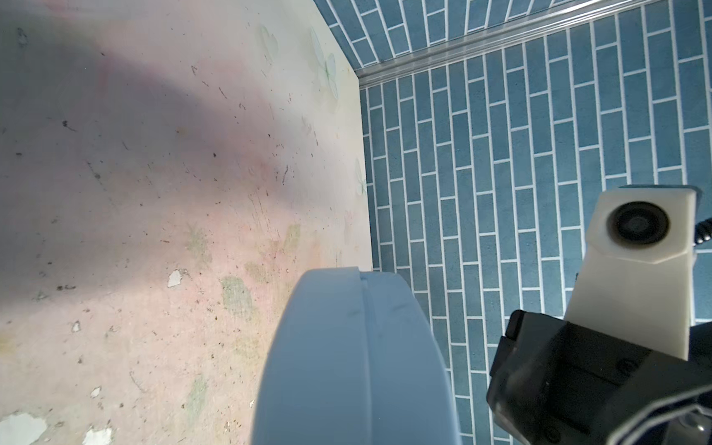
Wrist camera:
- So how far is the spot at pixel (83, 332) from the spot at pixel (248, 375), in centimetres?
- 14.3 centimetres.
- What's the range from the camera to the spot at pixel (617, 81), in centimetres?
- 57.9 centimetres.
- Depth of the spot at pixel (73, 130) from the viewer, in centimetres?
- 15.0 centimetres.
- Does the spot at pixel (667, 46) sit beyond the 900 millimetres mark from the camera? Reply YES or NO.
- NO.
